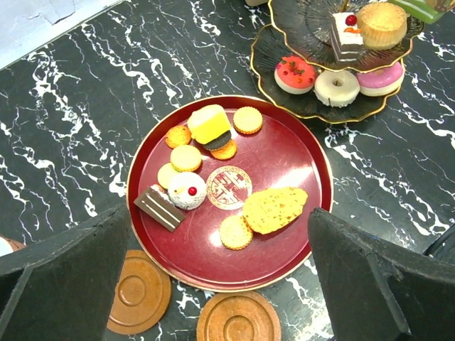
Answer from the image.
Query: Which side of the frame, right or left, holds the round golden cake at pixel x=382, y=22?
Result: right
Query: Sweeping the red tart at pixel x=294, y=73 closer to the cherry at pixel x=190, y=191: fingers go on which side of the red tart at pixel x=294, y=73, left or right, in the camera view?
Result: right
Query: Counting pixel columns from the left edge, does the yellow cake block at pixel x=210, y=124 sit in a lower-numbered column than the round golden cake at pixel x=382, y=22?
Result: yes
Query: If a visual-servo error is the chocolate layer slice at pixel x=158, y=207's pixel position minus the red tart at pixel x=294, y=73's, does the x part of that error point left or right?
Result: left
